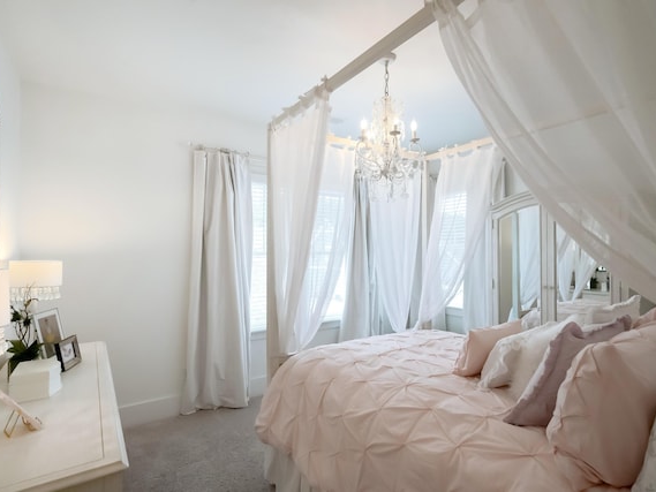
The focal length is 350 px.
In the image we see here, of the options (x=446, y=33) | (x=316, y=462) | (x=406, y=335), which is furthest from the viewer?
(x=406, y=335)

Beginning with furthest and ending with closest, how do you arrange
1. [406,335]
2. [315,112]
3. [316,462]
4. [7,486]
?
[406,335] → [315,112] → [316,462] → [7,486]

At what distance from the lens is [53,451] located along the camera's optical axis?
3.77ft

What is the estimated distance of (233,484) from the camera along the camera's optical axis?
2244 mm

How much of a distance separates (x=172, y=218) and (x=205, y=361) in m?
1.36

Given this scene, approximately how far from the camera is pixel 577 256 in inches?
96.9

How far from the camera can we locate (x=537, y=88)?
3.27 ft

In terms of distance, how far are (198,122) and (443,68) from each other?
2.24 meters

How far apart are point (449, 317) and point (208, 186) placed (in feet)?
10.1

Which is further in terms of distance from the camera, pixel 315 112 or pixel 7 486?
pixel 315 112

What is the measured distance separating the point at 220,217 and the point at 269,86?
1277mm

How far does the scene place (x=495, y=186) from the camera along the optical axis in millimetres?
3116

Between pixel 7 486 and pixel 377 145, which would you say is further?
pixel 377 145

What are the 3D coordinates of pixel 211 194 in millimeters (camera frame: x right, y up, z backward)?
(-1107, 493, -3379)

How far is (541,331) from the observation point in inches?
68.5

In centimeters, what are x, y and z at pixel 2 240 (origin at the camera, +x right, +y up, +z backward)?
(-196, 3, -217)

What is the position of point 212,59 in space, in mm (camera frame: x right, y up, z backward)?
(-782, 1270, -2413)

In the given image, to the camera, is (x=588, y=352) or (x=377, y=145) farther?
(x=377, y=145)

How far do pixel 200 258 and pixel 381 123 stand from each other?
2.02m

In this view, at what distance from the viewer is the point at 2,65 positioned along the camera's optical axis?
226cm

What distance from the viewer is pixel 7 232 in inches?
90.4

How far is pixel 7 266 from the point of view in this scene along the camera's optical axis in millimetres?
2158

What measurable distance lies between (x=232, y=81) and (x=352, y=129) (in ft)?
4.71
